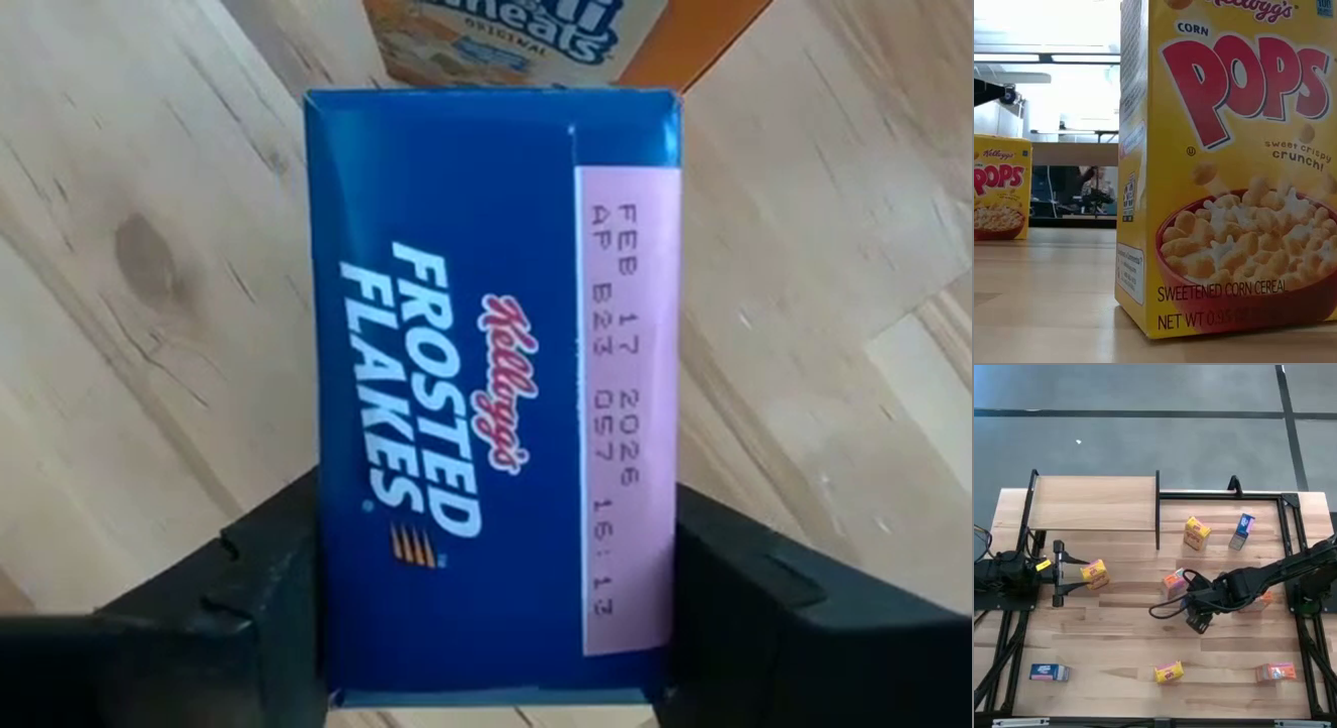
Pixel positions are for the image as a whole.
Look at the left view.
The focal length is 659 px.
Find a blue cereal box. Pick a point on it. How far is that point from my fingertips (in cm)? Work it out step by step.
Where the fingertips would meet: pixel (486, 477), depth ≈ 10.9 cm
Blue cereal box: pixel (460, 385), depth ≈ 7.3 cm
Ahead = object depth − fingertip depth = 7.3 − 10.9 = -3.6 cm
Right of the fingertips ≈ -0.6 cm
Down from the fingertips ≈ -1.6 cm
Total distance = √(ahead² + right² + down²) = √((-3.6)² + (-0.6)² + (-1.6)²) = 4.0 cm
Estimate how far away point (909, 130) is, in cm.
18.5
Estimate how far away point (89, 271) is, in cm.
20.2
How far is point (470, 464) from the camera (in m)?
0.074
